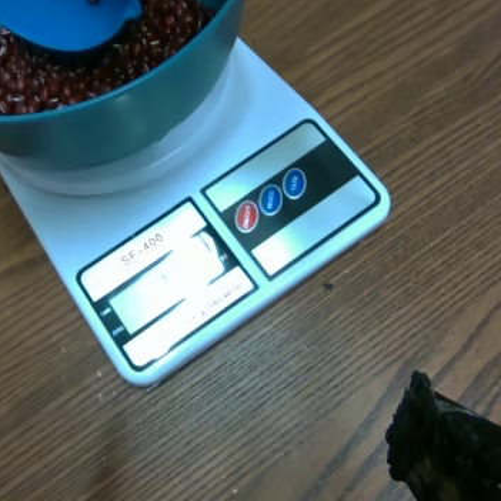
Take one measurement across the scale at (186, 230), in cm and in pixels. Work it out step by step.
Real size ≈ 15.1 cm
Edges: (60, 275), (320, 116)
Size in the image = √((320 - 60)² + (275 - 116)²) = 305 px
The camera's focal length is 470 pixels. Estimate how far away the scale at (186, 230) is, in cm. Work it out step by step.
Depth = focal length · real size / size in the image = 470 · 15.1 / 305 = 23.3 cm
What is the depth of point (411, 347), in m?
0.208
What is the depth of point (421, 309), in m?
0.213
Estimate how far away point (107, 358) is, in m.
0.226
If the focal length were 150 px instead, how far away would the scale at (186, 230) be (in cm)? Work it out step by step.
Depth = focal length · real size / size in the image = 150 · 15.1 / 305 = 7.4 cm
